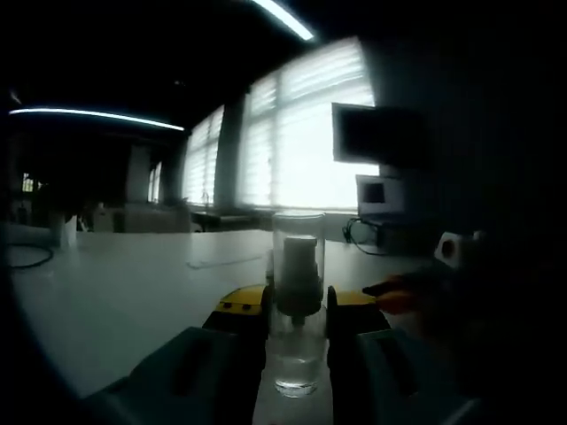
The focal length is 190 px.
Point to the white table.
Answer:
(133, 283)

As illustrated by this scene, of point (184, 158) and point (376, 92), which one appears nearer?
point (376, 92)

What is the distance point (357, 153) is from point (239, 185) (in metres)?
1.732

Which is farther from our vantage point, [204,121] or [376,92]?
[204,121]

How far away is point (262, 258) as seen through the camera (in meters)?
0.625

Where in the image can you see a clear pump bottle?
(296, 266)

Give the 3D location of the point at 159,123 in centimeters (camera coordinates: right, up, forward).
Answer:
(-275.3, 170.1, 300.2)

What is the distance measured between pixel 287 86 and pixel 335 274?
219.4 centimetres

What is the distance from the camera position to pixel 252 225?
2052 mm

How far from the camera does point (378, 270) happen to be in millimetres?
479

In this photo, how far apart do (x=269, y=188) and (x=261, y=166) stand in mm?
306

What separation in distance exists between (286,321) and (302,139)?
1832 mm

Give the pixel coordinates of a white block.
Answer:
(450, 249)

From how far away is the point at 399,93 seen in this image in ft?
3.517

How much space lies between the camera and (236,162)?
2418 millimetres

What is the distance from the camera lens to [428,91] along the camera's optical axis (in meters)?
0.896

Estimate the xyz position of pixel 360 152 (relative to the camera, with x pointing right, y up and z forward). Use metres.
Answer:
(0.387, 0.280, 0.952)

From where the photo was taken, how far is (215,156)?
2.891 meters

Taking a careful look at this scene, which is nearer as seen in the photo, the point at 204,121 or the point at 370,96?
the point at 370,96

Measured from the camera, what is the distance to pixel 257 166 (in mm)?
2185
